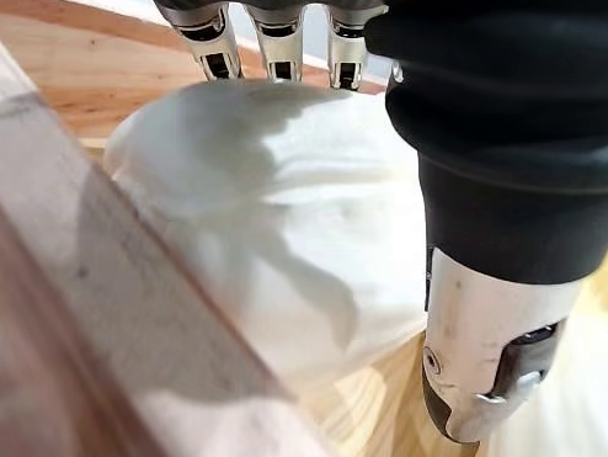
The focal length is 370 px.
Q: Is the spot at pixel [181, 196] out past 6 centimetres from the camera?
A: Yes
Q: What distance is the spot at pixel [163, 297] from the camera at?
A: Looks like 6.6 centimetres.
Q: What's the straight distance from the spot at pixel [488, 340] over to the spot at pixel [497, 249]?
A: Somewhere around 2.0 centimetres.
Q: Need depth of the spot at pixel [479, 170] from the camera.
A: Depth: 5.0 centimetres.
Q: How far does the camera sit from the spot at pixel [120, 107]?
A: Roughly 13.7 centimetres from the viewpoint.
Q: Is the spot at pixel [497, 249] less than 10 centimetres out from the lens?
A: Yes
